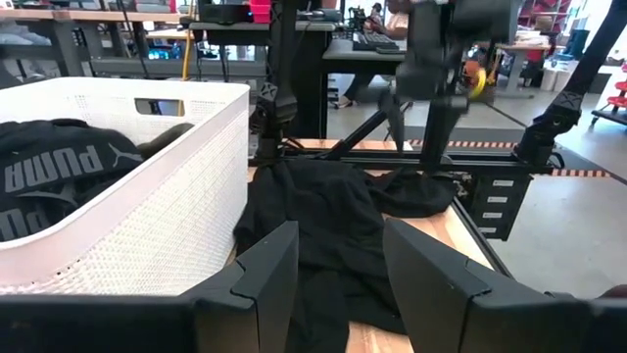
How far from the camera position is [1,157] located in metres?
0.290

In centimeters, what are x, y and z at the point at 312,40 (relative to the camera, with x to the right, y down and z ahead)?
(-1.4, -45.2, 103.1)

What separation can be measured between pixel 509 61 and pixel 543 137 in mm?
3691

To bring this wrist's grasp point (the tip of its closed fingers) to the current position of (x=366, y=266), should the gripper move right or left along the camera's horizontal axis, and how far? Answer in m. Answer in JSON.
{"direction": "right", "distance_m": 0.057}

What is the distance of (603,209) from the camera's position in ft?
5.956

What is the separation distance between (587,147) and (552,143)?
2569 mm

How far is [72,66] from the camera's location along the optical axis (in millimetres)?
2352

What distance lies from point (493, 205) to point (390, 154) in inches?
10.47

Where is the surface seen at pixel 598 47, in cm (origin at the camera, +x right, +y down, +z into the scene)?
(51.2, -24.0, 57.1)

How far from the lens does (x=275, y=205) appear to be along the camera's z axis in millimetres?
522

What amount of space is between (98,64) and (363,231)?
2.592m

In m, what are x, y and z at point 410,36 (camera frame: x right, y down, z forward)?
(0.127, -0.192, 0.425)

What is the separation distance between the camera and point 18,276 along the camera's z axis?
0.157 meters

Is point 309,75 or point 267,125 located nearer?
point 267,125

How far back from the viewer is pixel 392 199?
0.568 m

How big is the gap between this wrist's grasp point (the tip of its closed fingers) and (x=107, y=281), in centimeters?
18.1

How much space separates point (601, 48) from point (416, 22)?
412mm

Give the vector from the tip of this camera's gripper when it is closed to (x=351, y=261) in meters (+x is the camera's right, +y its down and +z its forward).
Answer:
(0.037, 0.091, 0.320)

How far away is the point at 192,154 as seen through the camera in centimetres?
30.4

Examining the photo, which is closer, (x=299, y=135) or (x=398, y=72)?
(x=398, y=72)

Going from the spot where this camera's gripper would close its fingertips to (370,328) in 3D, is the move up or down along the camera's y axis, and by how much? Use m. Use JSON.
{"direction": "down", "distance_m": 0.154}

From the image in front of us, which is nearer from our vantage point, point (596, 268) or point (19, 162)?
point (19, 162)

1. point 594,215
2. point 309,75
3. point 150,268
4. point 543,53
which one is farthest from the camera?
point 543,53

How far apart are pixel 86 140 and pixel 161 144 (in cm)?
8.5

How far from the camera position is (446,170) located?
0.699 m

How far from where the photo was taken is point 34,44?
2466 mm

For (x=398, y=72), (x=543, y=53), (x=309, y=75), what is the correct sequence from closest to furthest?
(x=398, y=72), (x=309, y=75), (x=543, y=53)
